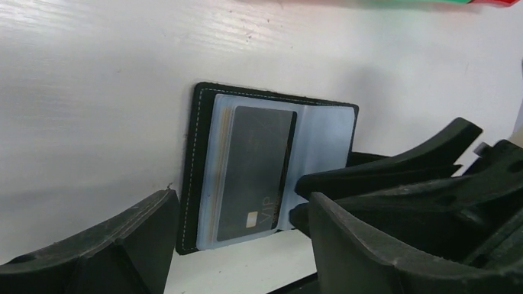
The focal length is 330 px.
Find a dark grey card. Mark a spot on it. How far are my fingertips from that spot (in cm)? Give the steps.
Where the fingertips would meet: pixel (242, 197), depth ≈ 14.9 cm
Dark grey card: pixel (263, 126), depth ≈ 21.1 cm
Forward = object depth - fingertip depth = 21.1 - 14.9 = 6.2 cm
Right of the fingertips ≈ 1.1 cm
Down from the fingertips ≈ -3.8 cm
Total distance = √(forward² + right² + down²) = √(6.2² + 1.1² + (-3.8)²) = 7.4 cm
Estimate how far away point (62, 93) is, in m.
0.14
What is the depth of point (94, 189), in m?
0.16
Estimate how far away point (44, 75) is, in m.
0.14
